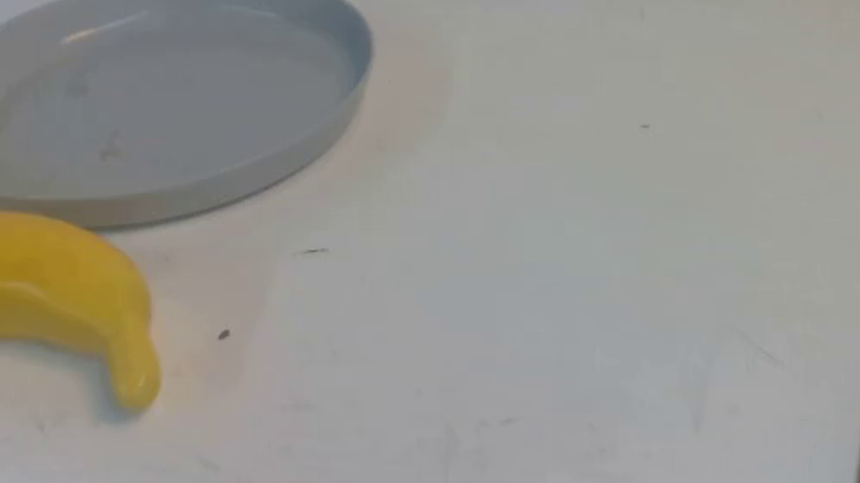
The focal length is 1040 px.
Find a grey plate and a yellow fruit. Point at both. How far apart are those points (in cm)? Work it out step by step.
Grey plate: at (162, 97), depth ≈ 46.7 cm
Yellow fruit: at (74, 294), depth ≈ 32.8 cm
Gap in the image plane ≈ 8.6 cm
Depth gap = 46.7 − 32.8 = 13.9 cm
Total distance = √(gap in the image plane² + depth gap²) = √(8.6² + 13.9²) = 16.3 cm
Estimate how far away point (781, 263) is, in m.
0.373
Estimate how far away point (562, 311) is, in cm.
35.5
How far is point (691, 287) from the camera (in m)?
0.363
